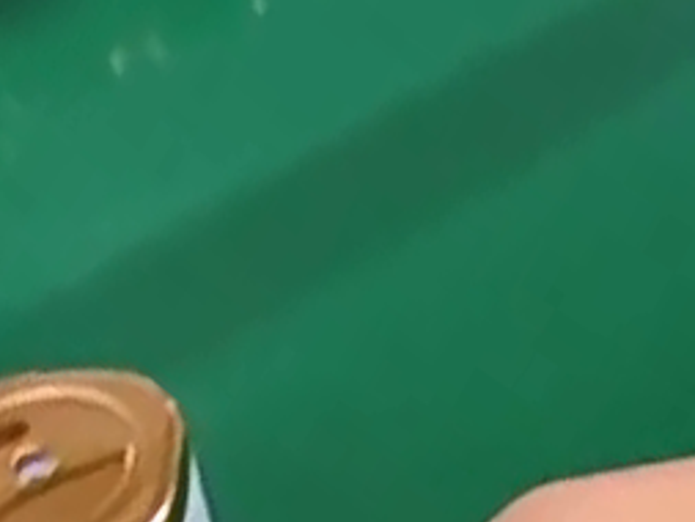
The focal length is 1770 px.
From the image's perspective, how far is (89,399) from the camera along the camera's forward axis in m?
0.34

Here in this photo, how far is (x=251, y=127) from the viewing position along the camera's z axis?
2.440 feet

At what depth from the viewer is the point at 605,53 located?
534 millimetres

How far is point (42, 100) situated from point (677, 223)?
0.872 feet

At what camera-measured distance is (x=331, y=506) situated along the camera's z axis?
0.50m

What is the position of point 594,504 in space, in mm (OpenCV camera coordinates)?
(31, 30, 220)

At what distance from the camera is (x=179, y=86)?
719 mm

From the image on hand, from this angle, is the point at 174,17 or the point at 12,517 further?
the point at 174,17

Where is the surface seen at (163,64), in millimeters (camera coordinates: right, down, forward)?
(-74, -79, 710)

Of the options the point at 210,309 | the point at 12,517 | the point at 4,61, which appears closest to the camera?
the point at 12,517

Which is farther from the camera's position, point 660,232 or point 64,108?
point 64,108

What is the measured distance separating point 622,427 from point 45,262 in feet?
0.91

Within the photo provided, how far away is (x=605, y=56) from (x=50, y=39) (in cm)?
23.5

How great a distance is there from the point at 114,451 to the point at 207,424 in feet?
0.55

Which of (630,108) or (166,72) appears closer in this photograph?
(630,108)

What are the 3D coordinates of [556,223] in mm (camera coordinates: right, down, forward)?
(60, -11, 513)

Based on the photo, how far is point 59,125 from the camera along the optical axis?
0.68 meters

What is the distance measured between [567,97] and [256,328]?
115 millimetres

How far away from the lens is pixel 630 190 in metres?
0.52

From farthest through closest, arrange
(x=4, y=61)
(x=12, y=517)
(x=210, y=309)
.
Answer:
1. (x=4, y=61)
2. (x=210, y=309)
3. (x=12, y=517)

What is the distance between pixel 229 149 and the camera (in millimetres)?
739

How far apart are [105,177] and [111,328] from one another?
0.22 meters

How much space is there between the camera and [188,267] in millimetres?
498
